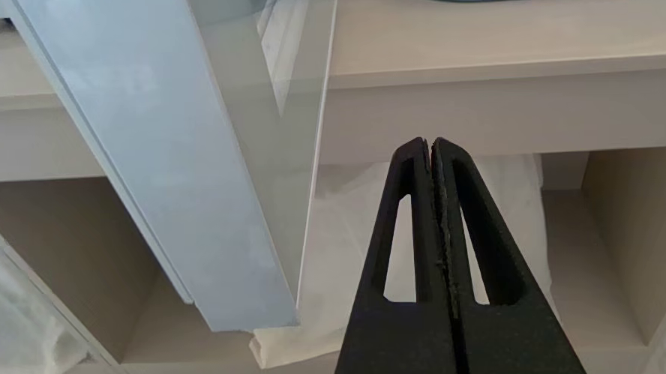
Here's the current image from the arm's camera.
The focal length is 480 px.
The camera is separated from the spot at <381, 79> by forty centimetres.
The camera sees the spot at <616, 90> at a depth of thirty-nine centimetres.
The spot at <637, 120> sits forty-one centimetres from the camera.
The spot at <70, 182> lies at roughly seventy-two centimetres from the camera.
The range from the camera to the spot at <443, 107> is forty-two centimetres.
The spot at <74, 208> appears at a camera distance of seventy-three centimetres.
